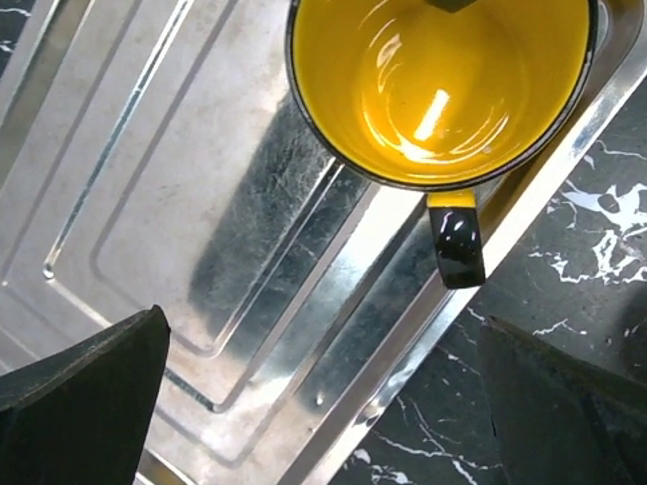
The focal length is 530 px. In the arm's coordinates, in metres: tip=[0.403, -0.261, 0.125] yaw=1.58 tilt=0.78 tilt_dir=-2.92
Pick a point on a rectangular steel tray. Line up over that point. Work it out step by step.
Rectangular steel tray: at (146, 169)
Where the gripper would land: (369, 275)
Offset right in the picture ≈ -0.118 m
Offset up in the picture ≈ 0.052 m
Picture right, in the arm's axes = (cos(yaw), sin(yaw)) = (cos(1.58), sin(1.58)) = (-0.009, 1.000)
Picture up, in the arm's axes = (-sin(yaw), cos(yaw)) = (-1.000, -0.009)
Move = offset right × picture right + offset up × picture up = -0.118 × (-0.009, 1.000) + 0.052 × (-1.000, -0.009) = (-0.051, -0.118) m
New position = tip + move = (0.403, -0.261) + (-0.051, -0.118) = (0.352, -0.379) m
Length of the move = √((-0.051)² + (-0.118)²) = 0.129 m
Lined up to begin with (within 0.02 m)? 0.129 ≥ 0.02, so no
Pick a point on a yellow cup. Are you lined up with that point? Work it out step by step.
Yellow cup: at (432, 99)
Where the gripper would land: (369, 275)
Offset right in the picture ≈ 0.028 m
Offset up in the picture ≈ 0.078 m
Picture right, in the arm's axes = (cos(yaw), sin(yaw)) = (cos(1.58), sin(1.58)) = (-0.009, 1.000)
Picture up, in the arm's axes = (-sin(yaw), cos(yaw)) = (-1.000, -0.009)
Move = offset right × picture right + offset up × picture up = 0.028 × (-0.009, 1.000) + 0.078 × (-1.000, -0.009) = (-0.078, 0.027) m
New position = tip + move = (0.403, -0.261) + (-0.078, 0.027) = (0.325, -0.234) m
Length of the move = √((-0.078)² + 0.027²) = 0.083 m
Lined up (within 0.02 m)? 0.083 ≥ 0.02, so no
